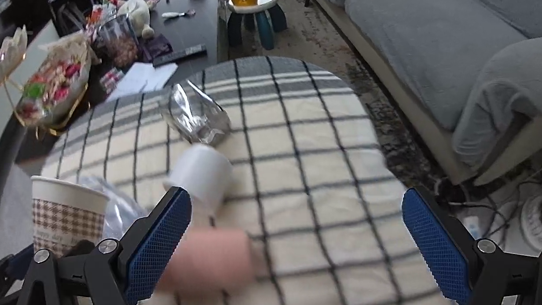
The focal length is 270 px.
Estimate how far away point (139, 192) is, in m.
0.318
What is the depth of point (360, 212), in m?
0.292
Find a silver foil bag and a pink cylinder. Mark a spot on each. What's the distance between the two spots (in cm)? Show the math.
Silver foil bag: pixel (198, 117), depth ≈ 33.6 cm
Pink cylinder: pixel (209, 260), depth ≈ 20.8 cm
Gap in the image plane ≈ 13.5 cm
Depth gap = 33.6 − 20.8 = 12.8 cm
Distance = √(gap in the image plane² + depth gap²) = √(13.5² + 12.8²) = 18.6 cm
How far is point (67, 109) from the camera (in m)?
0.487
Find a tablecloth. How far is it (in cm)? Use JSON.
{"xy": [337, 185], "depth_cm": 31.9}
